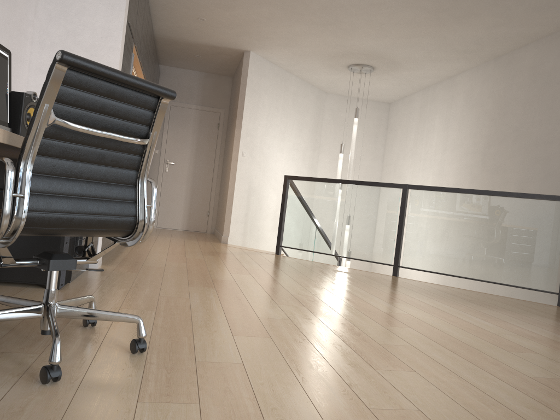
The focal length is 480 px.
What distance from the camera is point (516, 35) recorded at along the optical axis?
514 centimetres

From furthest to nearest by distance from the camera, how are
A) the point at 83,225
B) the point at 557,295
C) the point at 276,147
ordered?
the point at 276,147 > the point at 557,295 > the point at 83,225

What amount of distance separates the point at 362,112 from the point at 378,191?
3715 millimetres

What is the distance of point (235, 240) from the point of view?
6.89m

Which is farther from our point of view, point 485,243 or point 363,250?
point 363,250

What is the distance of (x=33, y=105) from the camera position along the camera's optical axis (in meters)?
2.79

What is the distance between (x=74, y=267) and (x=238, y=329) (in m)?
0.88

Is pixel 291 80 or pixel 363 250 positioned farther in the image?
pixel 291 80

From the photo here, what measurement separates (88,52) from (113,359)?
2.56m

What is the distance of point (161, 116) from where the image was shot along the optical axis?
70.7 inches

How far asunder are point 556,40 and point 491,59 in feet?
3.48

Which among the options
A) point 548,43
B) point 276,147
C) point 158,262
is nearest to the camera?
point 158,262

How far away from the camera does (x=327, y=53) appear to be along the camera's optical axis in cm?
647

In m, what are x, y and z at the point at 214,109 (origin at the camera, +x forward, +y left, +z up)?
(8.22, 1.12, 1.70)

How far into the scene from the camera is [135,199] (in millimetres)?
1836

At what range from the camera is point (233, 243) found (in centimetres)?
684

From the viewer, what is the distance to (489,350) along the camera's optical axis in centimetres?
249

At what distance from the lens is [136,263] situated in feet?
13.2

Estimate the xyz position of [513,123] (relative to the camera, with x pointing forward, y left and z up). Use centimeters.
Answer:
(544, -262, 97)

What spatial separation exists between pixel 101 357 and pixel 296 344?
2.79 ft

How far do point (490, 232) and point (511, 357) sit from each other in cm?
258

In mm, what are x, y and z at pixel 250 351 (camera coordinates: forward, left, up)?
(2006, 123, -587)

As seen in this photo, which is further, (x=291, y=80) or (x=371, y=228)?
(x=291, y=80)
